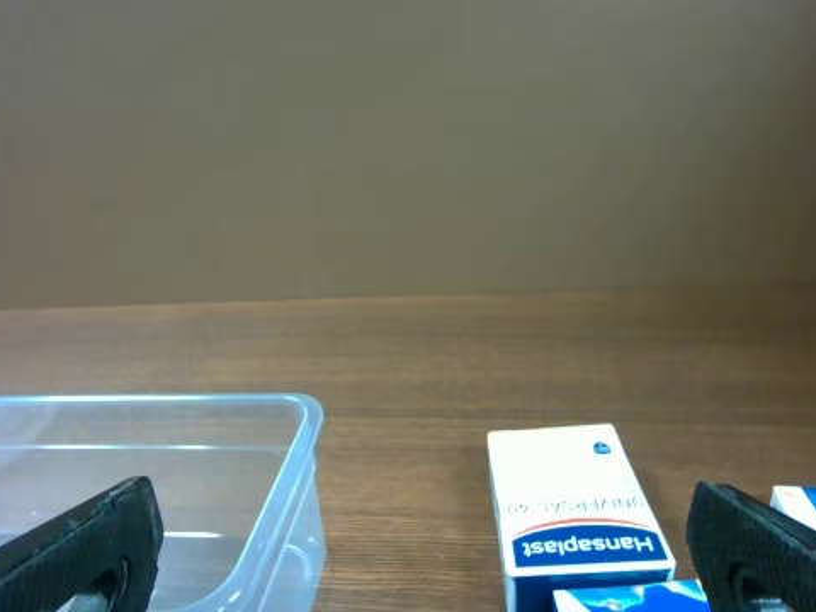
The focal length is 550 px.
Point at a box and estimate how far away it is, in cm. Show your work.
Position in the image: (582, 538)
Endpoints: (496, 524), (648, 505)
Span in pixels = √((648 − 496)² + (524 − 505)²) = 153 px
Physical span ≈ 8.0 cm
Distance from the camera = focal length × physical span / span in pixels = 550 × 8.0 / 153 = 28.8 cm
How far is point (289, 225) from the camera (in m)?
0.612
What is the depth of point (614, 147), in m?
0.557
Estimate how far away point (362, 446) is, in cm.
40.4
